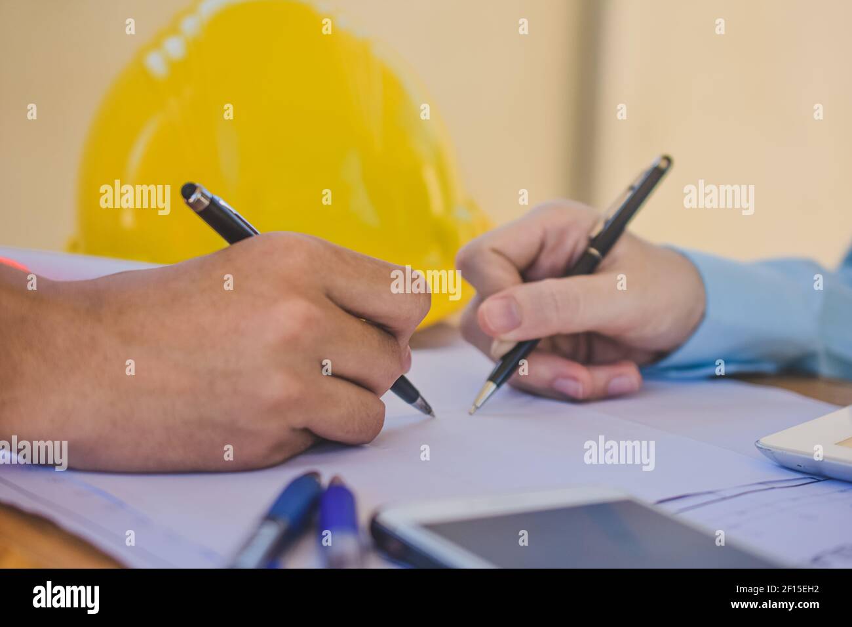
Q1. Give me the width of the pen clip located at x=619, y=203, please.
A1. approximately 0.4 cm

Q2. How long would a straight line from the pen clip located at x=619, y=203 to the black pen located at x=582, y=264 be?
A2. approximately 3.3 cm

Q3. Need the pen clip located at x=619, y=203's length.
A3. approximately 4.4 cm

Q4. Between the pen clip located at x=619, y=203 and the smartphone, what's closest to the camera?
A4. the smartphone

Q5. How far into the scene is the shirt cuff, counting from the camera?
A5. approximately 52.7 cm

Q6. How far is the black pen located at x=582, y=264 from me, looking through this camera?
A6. approximately 48.1 cm

